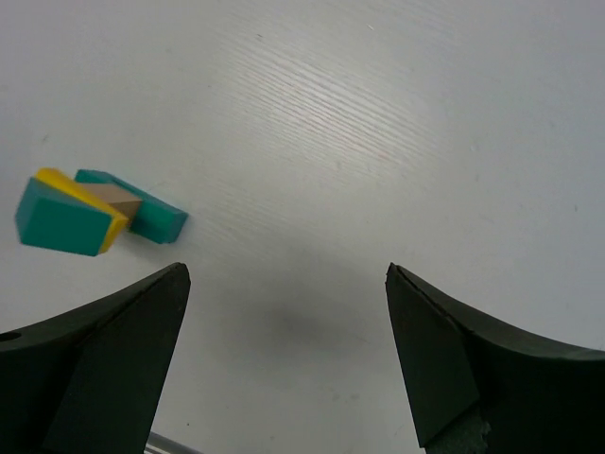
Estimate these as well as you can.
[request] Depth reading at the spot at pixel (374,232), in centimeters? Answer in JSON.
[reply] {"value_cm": 29.4}
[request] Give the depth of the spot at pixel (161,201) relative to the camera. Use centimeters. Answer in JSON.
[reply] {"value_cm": 28.7}
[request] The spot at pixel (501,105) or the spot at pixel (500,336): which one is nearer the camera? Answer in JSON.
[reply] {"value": "spot at pixel (500,336)"}
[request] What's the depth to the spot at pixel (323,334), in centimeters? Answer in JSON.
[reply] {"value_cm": 30.7}
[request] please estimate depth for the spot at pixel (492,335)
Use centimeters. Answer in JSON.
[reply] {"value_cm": 8.0}
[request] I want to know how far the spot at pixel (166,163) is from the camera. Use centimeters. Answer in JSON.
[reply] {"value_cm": 29.2}
